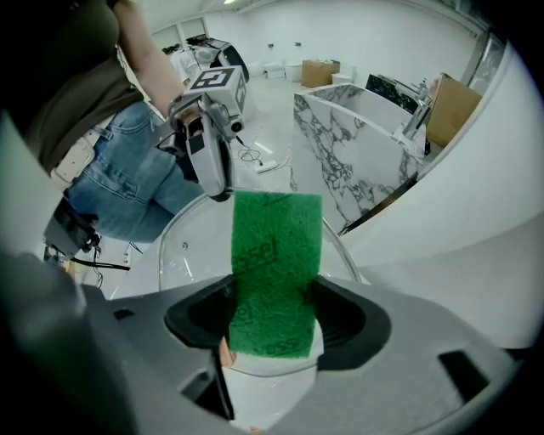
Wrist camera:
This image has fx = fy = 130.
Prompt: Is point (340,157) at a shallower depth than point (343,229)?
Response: Yes

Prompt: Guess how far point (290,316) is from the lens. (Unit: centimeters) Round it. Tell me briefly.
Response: 8cm.

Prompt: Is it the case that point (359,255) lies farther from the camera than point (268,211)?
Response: Yes

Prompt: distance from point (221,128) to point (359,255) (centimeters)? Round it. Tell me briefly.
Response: Straight line: 33cm.

